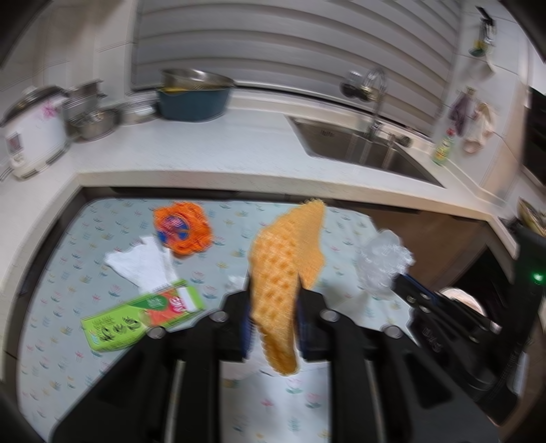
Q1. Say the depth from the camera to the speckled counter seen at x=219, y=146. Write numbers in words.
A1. eighteen inches

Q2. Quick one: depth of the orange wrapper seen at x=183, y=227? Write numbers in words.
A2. thirteen inches

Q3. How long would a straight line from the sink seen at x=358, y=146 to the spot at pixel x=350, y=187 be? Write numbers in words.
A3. twenty-two inches

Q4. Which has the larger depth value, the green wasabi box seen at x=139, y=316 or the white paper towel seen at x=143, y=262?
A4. the white paper towel

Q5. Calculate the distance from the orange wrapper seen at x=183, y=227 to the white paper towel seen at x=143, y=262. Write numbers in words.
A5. four inches

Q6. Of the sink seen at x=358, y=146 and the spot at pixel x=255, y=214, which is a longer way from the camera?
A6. the sink seen at x=358, y=146

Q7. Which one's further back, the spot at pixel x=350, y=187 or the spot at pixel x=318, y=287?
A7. the spot at pixel x=350, y=187

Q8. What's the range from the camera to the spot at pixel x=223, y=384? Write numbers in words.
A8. seven inches

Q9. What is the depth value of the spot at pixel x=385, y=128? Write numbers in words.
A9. thirty-four inches

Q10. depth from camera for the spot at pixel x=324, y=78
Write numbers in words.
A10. thirty inches

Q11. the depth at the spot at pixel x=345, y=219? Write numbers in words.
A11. seventeen inches

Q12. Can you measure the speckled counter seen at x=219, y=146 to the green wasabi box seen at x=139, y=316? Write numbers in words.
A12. fifteen inches

